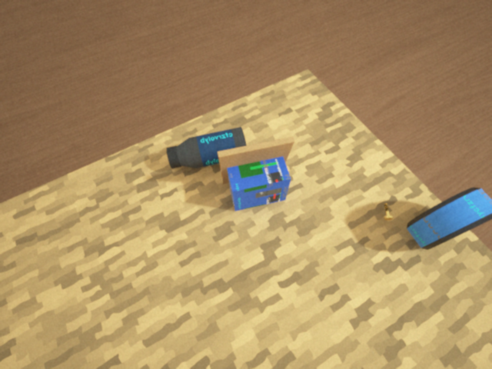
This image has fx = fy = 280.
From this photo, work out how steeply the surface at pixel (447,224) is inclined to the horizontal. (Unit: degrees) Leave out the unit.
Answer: 47
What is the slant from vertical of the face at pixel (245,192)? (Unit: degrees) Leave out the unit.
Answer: 1
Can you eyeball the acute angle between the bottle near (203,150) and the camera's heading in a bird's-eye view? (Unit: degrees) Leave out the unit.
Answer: 77
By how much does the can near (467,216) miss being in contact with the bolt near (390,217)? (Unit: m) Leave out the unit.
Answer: 0.018
